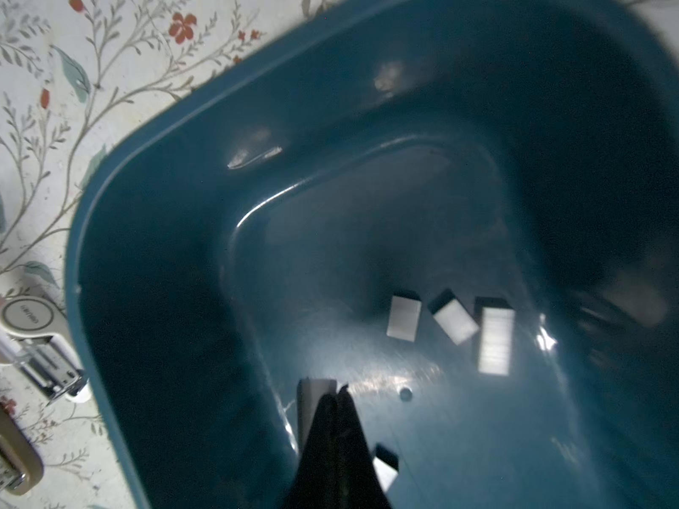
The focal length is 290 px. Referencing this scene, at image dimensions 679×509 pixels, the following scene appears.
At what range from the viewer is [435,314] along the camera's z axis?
0.420ft

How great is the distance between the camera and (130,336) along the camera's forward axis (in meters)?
0.099

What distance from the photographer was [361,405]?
142 millimetres

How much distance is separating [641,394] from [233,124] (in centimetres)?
15.4

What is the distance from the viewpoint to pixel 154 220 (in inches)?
4.14

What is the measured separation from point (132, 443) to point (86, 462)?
15.3cm

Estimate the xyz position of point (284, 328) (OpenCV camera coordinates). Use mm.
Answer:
(-28, 34, 144)

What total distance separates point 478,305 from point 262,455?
0.404 feet

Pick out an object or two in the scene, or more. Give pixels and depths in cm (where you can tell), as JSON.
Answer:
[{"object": "pale strip", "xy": [313, 397]}, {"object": "teal tray", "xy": [157, 229], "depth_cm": 10.8}]

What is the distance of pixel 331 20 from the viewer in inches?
2.63

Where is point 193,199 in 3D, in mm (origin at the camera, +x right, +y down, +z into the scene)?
(-60, -21, 117)

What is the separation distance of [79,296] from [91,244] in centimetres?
1.5

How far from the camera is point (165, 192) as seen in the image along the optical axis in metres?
0.101

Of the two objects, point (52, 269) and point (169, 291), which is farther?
point (52, 269)

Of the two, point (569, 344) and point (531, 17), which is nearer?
point (531, 17)

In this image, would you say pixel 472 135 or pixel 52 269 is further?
pixel 52 269

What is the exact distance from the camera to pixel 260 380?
14.7cm

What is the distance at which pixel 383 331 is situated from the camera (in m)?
0.135
